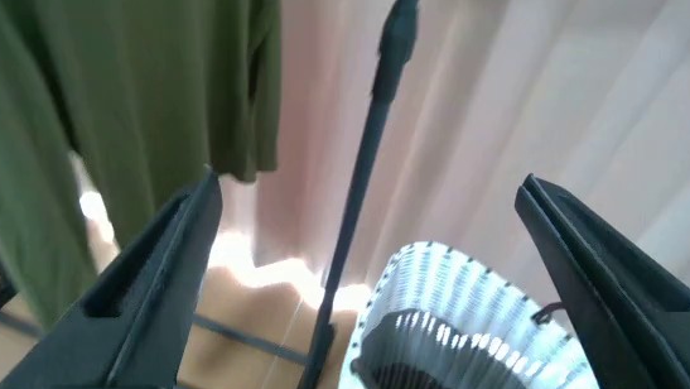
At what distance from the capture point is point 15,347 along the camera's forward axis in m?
0.809

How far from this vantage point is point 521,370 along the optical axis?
2.002 ft

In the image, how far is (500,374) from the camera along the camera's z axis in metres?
0.638

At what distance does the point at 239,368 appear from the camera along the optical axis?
855mm

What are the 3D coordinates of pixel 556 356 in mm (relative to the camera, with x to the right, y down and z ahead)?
(291, 222, 552)

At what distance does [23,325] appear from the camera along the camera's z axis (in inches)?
33.16

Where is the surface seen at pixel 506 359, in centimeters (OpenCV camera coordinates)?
(25.1, 25.6, 62.7)

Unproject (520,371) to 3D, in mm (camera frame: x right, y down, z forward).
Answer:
(267, 270, 612)

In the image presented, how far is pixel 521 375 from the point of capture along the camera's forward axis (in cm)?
61.1

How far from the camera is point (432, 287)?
0.659 meters

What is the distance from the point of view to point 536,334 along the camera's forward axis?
575 mm

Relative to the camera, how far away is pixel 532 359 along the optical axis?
1.934ft
